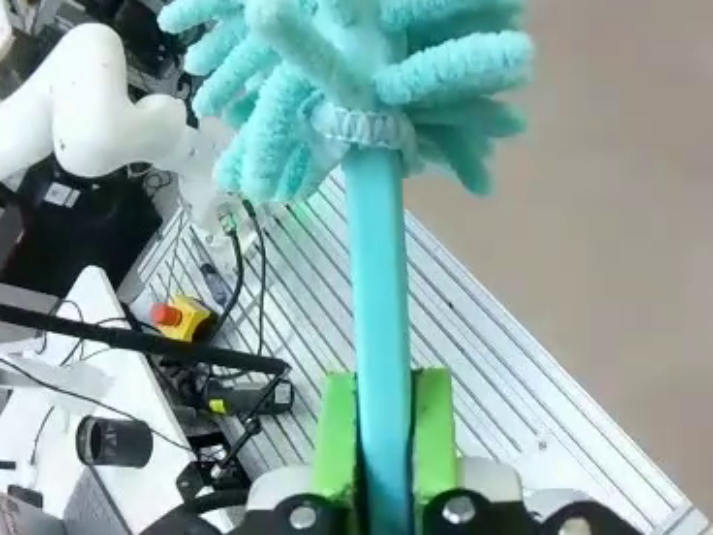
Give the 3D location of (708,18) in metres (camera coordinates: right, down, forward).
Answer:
(0.369, -0.257, 0.639)

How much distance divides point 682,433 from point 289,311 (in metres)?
0.67

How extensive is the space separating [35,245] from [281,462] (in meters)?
1.74

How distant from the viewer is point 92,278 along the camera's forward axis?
1299mm

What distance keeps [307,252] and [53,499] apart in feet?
2.31

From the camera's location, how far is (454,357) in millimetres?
910

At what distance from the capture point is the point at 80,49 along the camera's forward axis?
37.72 inches

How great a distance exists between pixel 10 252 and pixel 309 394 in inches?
70.04

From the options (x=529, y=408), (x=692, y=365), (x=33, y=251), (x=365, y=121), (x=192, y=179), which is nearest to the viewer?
(x=365, y=121)

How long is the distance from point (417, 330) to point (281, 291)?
270 millimetres

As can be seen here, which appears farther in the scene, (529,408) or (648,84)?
(529,408)

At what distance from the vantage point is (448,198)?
80.1 centimetres

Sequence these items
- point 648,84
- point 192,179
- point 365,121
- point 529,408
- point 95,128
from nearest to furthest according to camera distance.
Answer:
point 365,121 < point 648,84 < point 529,408 < point 95,128 < point 192,179

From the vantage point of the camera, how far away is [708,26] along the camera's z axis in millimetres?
638

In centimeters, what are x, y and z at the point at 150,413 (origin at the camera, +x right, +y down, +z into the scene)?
(-33.8, 24.2, 110.5)

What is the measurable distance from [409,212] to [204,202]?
0.46 meters

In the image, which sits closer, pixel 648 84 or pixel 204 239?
pixel 648 84

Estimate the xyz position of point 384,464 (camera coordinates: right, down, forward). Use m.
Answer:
(0.005, 0.036, 0.126)

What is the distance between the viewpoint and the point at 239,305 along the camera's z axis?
46.19 inches

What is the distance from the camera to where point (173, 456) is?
1.05m

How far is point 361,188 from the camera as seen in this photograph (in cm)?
12.0

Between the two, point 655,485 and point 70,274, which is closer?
point 655,485

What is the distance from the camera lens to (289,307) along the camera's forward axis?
1.11 metres
